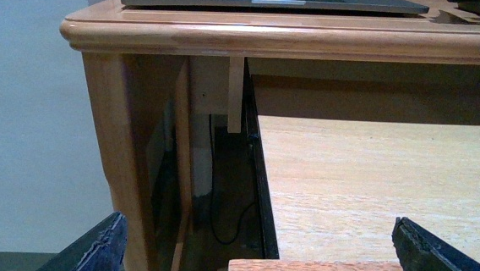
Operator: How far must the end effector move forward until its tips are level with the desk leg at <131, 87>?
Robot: roughly 23.5 centimeters
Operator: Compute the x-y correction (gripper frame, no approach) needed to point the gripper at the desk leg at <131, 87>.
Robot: 10.2 centimeters to the left, 3.5 centimeters down
